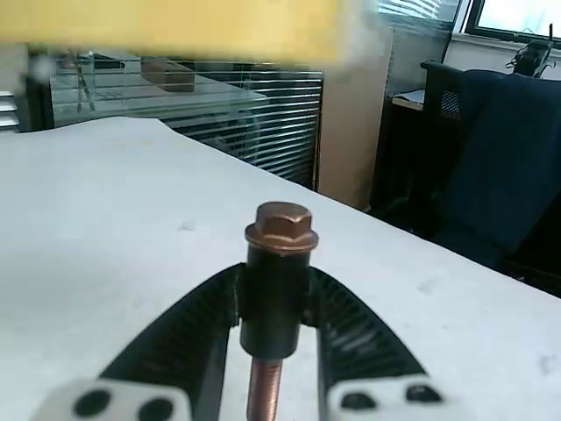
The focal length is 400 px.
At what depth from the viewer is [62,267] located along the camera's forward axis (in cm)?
33.2

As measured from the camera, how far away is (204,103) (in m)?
0.809

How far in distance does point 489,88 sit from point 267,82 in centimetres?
57.9

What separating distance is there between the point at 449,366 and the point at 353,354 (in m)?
0.235

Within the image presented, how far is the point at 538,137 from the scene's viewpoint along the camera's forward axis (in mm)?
392

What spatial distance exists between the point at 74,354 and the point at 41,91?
43.1 cm

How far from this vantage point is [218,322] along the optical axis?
103 mm

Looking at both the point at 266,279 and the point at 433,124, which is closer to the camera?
the point at 266,279

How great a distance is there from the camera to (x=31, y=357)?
25.4 centimetres

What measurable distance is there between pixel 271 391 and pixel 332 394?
6.4 centimetres

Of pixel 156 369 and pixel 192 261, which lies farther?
pixel 192 261

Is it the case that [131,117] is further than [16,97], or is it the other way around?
[131,117]

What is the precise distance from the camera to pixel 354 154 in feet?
4.060

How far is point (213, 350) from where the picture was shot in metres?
0.093

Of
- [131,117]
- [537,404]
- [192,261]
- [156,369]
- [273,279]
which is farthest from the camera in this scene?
[131,117]

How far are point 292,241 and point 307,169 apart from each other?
1.041 metres

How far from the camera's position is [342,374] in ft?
0.275

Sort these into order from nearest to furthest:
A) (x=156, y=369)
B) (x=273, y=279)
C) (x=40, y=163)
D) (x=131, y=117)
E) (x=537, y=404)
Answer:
(x=156, y=369)
(x=273, y=279)
(x=537, y=404)
(x=40, y=163)
(x=131, y=117)

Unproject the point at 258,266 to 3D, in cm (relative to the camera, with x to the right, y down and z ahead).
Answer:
(-0.6, 1.9, 12.0)

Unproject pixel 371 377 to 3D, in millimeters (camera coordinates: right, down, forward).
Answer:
(20, 36, 83)

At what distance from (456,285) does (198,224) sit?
0.844 feet

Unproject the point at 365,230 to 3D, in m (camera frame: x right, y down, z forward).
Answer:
(0.098, 0.029, 0.442)

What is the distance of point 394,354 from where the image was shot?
0.296 ft
